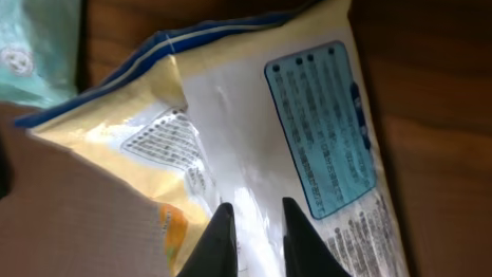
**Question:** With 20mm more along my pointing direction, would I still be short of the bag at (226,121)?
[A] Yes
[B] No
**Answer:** A

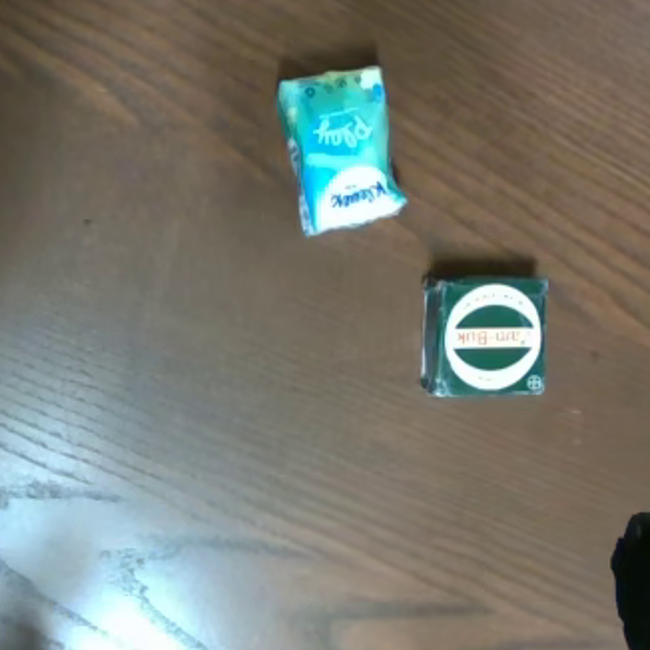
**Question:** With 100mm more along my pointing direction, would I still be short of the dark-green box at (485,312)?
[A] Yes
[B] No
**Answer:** A

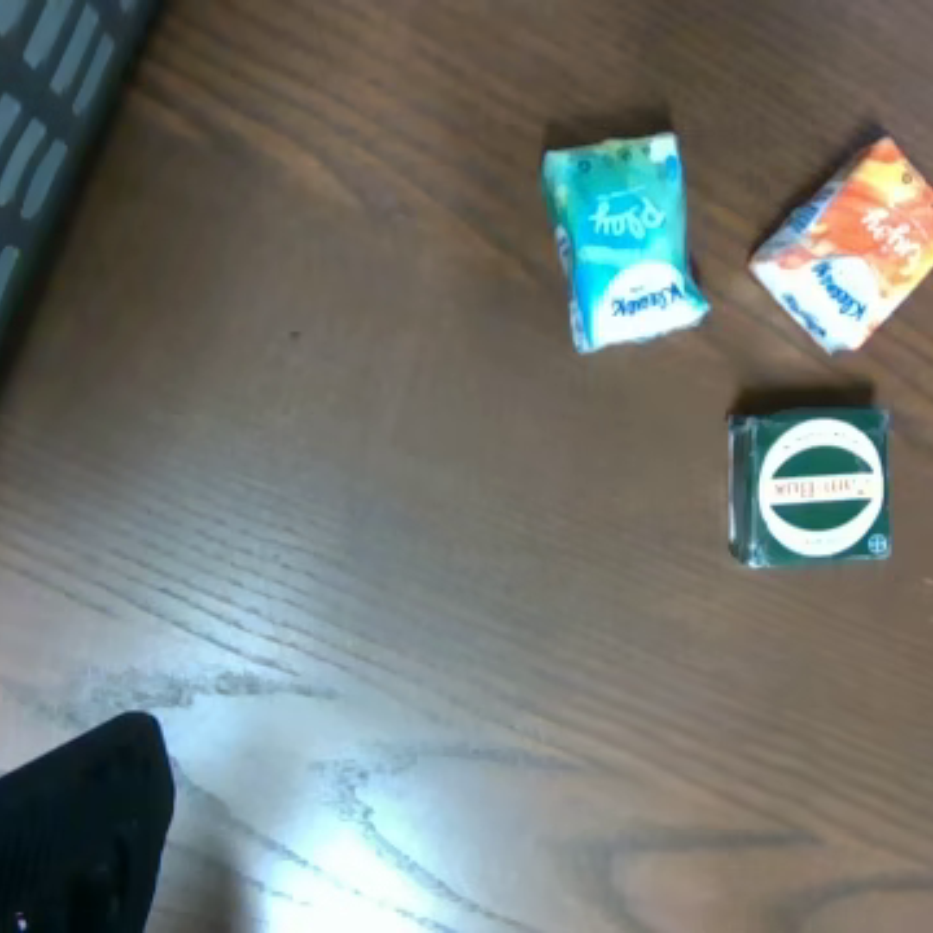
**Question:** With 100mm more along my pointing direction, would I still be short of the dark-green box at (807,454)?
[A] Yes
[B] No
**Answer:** A

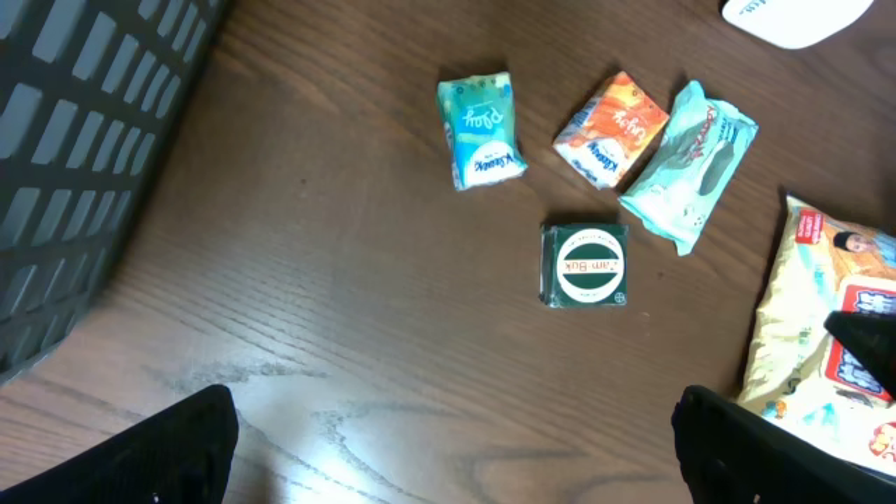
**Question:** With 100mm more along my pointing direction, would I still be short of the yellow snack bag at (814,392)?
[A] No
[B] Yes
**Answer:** B

